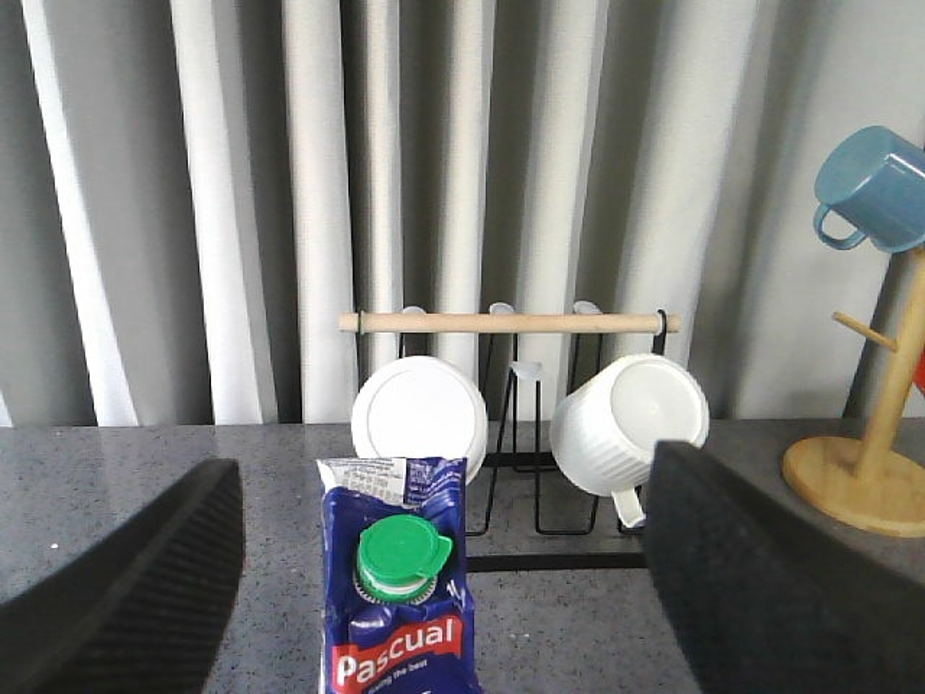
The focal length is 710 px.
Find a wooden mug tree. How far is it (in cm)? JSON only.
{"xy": [856, 480], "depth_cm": 61.7}
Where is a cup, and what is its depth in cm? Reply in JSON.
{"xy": [643, 401], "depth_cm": 45.6}
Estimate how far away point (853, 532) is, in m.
0.57
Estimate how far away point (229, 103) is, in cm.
55.3
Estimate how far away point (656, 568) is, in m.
0.10
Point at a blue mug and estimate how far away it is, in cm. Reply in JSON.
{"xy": [872, 180], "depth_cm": 49.6}
